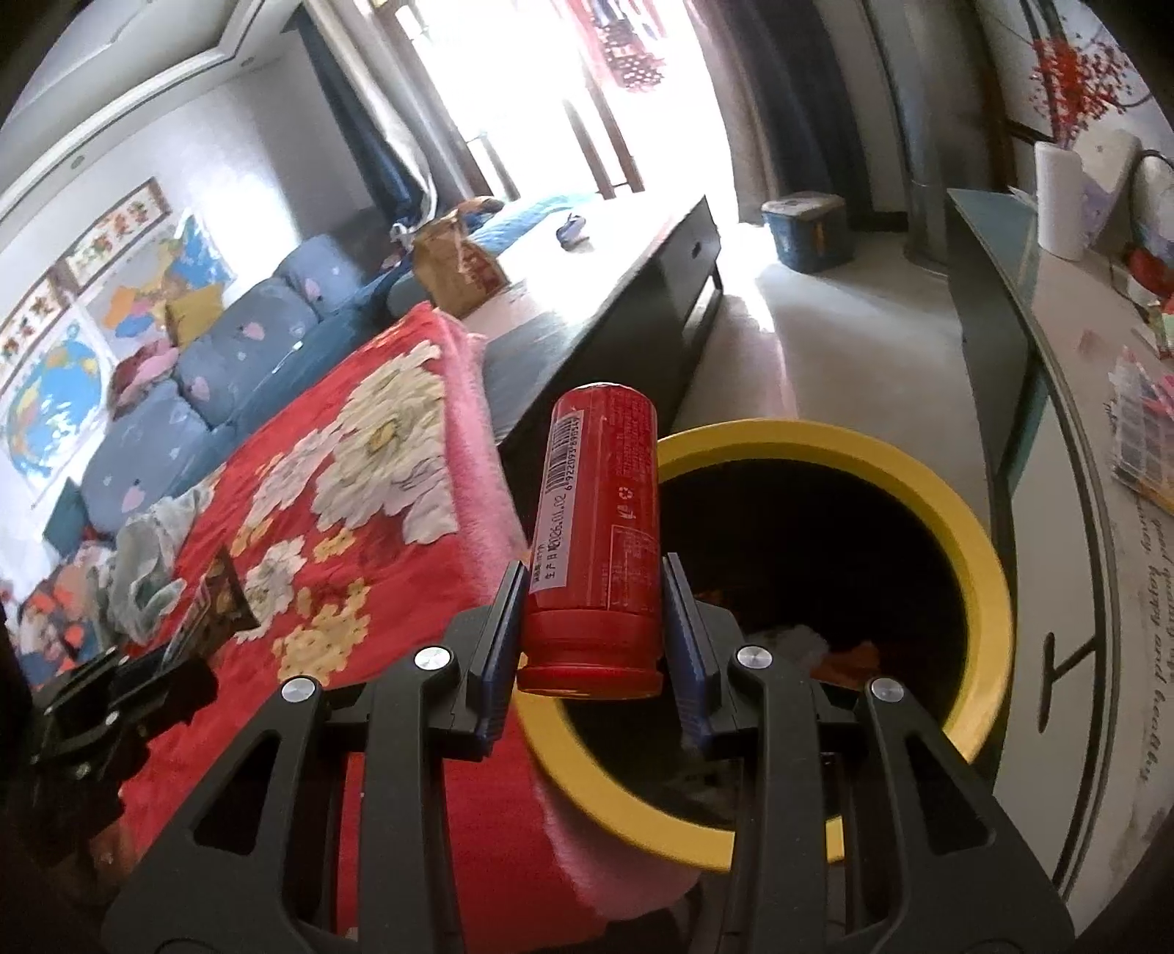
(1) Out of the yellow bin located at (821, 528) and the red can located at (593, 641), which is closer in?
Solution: the red can
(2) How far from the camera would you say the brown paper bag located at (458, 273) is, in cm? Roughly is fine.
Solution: 98 cm
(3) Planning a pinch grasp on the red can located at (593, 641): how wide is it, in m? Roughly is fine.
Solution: 0.03 m
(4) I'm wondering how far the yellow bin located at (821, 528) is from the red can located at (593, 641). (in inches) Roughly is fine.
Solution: 10 in
